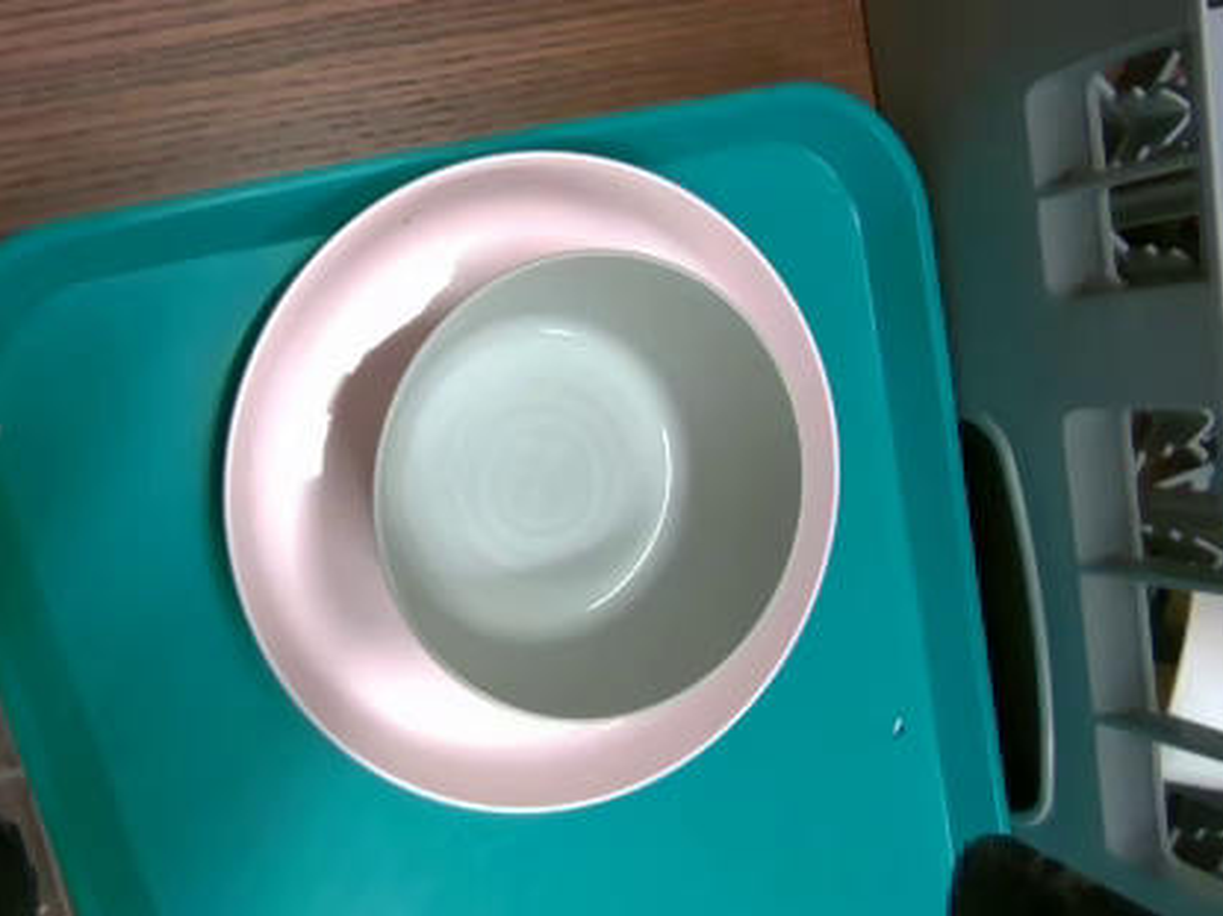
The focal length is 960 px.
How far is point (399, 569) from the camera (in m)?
0.256
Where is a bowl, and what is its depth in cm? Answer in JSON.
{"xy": [587, 469], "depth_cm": 29.4}
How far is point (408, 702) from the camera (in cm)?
28.0
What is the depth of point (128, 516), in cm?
25.6
